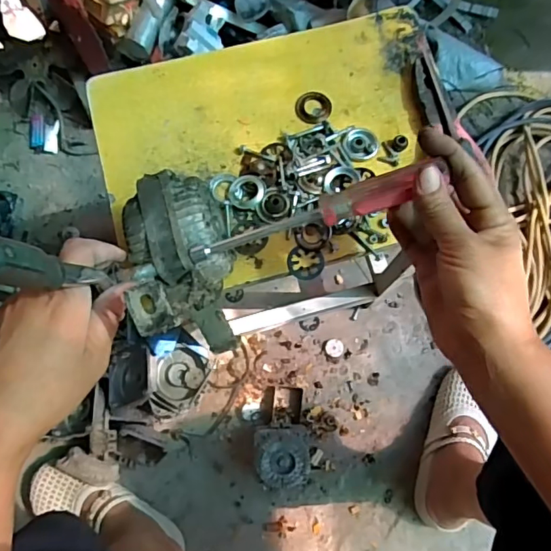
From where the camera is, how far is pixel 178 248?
1.148ft

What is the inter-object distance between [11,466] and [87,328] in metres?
0.09

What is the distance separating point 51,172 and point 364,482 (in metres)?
0.77

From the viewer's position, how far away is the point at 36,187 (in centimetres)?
92.5

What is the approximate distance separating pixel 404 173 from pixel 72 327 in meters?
0.23

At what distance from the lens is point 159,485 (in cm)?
80.0

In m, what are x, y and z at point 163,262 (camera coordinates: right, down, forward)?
(-0.078, -0.009, 0.351)

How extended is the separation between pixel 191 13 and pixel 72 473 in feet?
2.51

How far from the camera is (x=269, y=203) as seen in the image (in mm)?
450

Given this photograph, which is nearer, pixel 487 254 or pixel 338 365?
pixel 487 254

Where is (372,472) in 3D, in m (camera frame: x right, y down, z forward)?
(0.154, 0.313, 0.804)

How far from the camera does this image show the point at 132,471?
2.627 feet

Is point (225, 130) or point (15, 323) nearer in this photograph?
point (15, 323)

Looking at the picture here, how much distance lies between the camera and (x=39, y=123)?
0.94m

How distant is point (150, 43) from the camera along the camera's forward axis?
865 millimetres

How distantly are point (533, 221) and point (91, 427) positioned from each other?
0.79 metres

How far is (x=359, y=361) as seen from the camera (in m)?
0.85

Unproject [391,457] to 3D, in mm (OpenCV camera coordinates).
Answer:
(187, 291, 812)

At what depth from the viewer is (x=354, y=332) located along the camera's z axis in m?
0.87

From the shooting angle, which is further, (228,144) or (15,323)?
(228,144)

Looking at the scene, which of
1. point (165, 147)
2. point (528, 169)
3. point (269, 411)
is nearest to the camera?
point (165, 147)

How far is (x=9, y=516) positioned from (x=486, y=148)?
0.92m

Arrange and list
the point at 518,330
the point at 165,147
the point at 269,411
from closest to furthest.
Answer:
the point at 518,330 → the point at 165,147 → the point at 269,411
